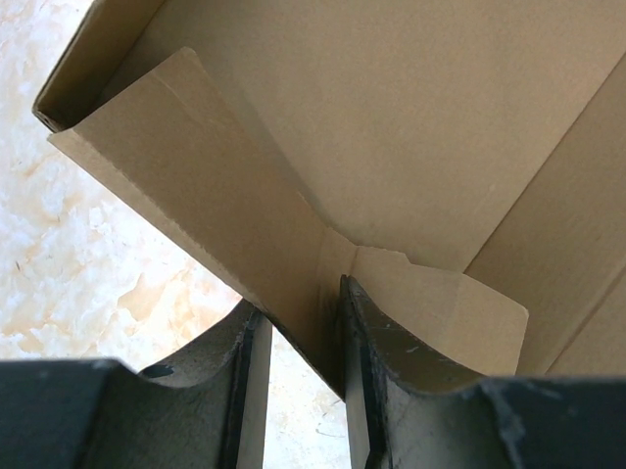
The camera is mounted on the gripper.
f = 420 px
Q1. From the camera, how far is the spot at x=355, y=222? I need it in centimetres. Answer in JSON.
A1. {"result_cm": 18.1}

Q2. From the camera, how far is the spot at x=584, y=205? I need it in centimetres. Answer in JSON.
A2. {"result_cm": 19.6}

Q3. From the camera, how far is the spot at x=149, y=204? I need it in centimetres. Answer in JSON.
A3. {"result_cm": 10.4}

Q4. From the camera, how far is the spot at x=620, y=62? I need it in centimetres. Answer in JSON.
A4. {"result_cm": 19.3}

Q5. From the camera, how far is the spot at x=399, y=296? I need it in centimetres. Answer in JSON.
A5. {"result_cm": 15.8}

